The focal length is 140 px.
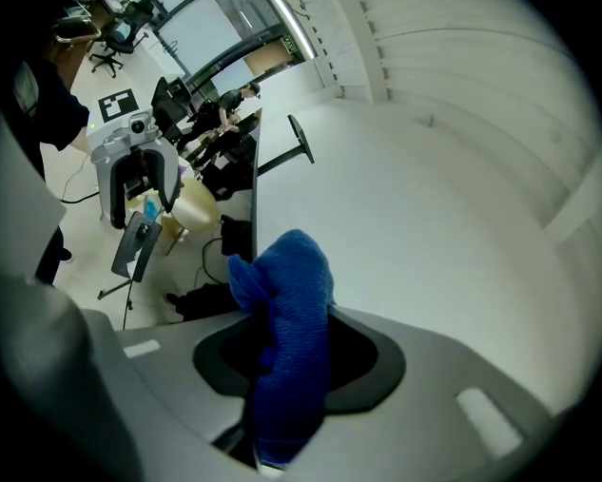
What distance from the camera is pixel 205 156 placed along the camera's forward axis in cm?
164.5

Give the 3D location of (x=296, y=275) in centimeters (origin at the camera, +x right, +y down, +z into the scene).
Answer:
(-0.3, 2.2, 9.1)

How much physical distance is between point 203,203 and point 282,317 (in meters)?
1.565

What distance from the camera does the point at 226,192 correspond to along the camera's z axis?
1713mm

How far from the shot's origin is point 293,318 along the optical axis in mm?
79

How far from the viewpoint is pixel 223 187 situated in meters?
1.639

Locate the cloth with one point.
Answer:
(286, 319)

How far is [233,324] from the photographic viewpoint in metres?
0.063

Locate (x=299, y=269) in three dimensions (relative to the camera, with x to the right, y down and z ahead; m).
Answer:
(-0.001, 0.019, 0.093)

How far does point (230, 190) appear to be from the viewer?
5.610ft

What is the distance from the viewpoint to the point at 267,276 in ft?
0.313

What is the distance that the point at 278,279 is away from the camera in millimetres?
92
